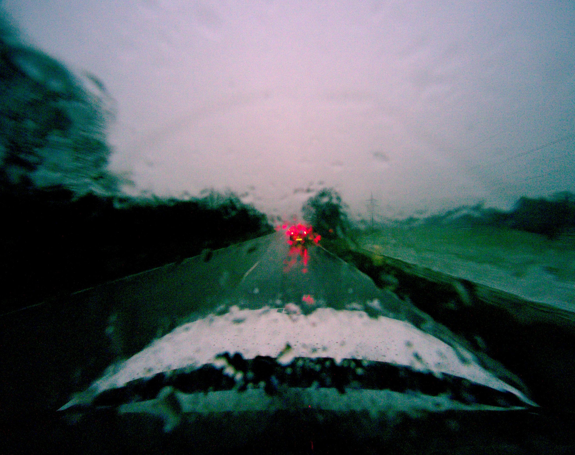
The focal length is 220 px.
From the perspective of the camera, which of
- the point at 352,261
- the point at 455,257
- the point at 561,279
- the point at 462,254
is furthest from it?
the point at 462,254

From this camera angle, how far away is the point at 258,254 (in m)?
12.6

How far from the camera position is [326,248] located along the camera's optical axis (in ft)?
51.3

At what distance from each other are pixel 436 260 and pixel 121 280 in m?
29.4

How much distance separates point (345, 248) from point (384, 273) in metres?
7.67

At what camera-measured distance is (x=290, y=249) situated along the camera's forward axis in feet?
61.2

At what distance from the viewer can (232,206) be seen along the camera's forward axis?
4081 cm

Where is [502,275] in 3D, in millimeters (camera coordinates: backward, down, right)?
(-17494, 3963, 17138)

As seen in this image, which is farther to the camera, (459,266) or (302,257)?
(459,266)

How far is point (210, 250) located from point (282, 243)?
6.27 metres

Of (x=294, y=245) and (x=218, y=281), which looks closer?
(x=218, y=281)

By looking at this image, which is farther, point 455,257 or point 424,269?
point 455,257

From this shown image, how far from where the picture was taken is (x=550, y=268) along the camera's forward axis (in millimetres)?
19140

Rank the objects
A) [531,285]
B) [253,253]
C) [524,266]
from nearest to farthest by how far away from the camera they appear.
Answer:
[253,253], [531,285], [524,266]

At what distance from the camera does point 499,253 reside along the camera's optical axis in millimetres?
30414

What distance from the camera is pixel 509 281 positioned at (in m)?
16.0

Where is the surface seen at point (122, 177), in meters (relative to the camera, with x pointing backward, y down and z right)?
(-13.31, -2.96, -10.48)

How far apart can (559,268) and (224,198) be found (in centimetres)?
3807

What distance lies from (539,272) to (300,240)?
20.7m

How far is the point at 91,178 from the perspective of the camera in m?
12.1

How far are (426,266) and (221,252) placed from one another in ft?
67.0

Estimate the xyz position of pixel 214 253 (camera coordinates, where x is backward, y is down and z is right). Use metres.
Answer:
(-12.96, 1.59, -4.62)

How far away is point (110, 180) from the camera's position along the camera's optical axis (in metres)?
12.9
